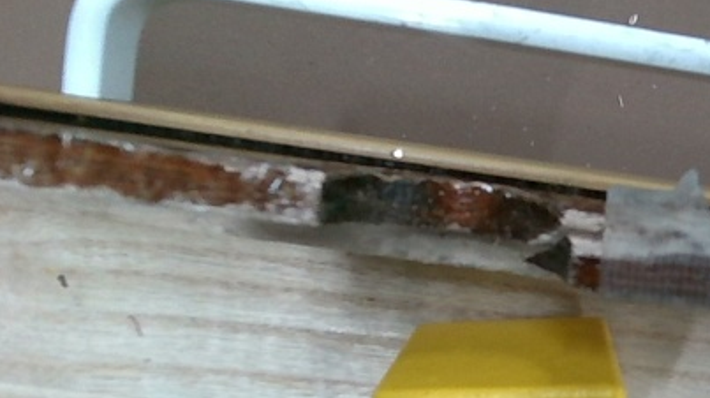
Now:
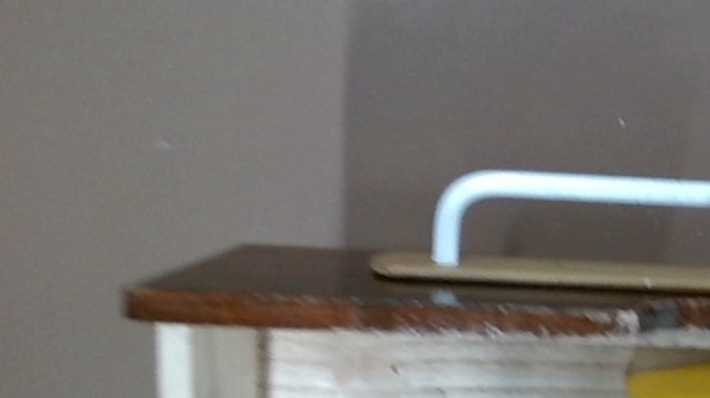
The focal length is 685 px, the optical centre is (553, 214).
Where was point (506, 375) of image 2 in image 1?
[232, 304]
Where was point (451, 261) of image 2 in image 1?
[90, 91]
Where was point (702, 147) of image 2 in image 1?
hidden
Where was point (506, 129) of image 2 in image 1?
hidden
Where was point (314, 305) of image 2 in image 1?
out of view
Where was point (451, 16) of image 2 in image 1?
out of view
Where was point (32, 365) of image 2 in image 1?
out of view
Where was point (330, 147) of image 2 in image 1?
hidden
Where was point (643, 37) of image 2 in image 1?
out of view
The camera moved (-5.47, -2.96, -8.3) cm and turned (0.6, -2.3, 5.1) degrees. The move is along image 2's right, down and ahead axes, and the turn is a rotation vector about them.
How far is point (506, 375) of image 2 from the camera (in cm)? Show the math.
Same point in image 1: (232, 304)
Lens distortion: small
With the camera's turn undone = (232, 304) rotated by (-0.6, 2.3, -5.1) degrees = (274, 336)
Parallax in x = 274 - 506 = -232 px
Pixels from centre = 274 - 553 = -279 px
Depth = (focal length * move right - pixels from centre * move ahead) / parallax = (685 * (-5.47) - (-279) * (-8.3)) / (-232) = (-3746.95 - 2315.7) / (-232) = -6062.65 / (-232) = 26.1 cm
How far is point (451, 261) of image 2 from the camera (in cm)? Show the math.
Same point in image 1: (90, 91)
Lens distortion: small
With the camera's turn undone = (90, 91) rotated by (-0.6, 2.3, -5.1) degrees = (121, 141)
Parallax in x = 121 - 451 = -330 px
Pixels from centre = 121 - 553 = -432 px
Depth = (focal length * move right - pixels from centre * move ahead) / parallax = (685 * (-5.47) - (-432) * (-8.3)) / (-330) = (-3746.95 - 3585.6) / (-330) = -7332.55 / (-330) = 22.2 cm
